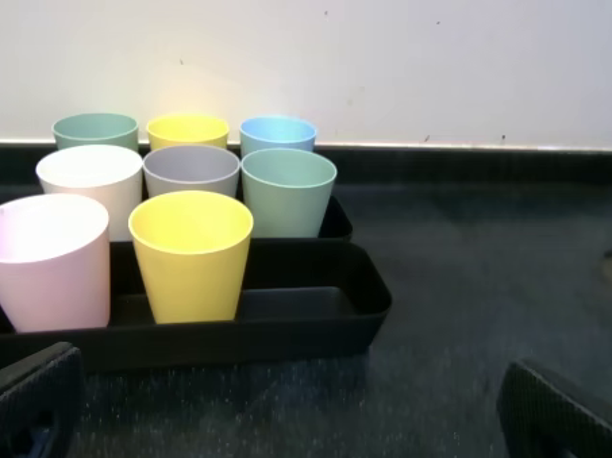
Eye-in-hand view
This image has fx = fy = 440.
<question>If this photo were flipped horizontally, left to right, would the pale pink cup located at (37, 241) be on the left or right side of the yellow cup located at (189, 224)?
a) left b) right</question>
<answer>b)</answer>
<question>From the viewpoint of someone standing in front of the camera but facing away from the lens, on which side, left or right, does the pale pink cup located at (37, 241) sit relative to the yellow cup located at (189, 224)?
a) right b) left</question>
<answer>b)</answer>
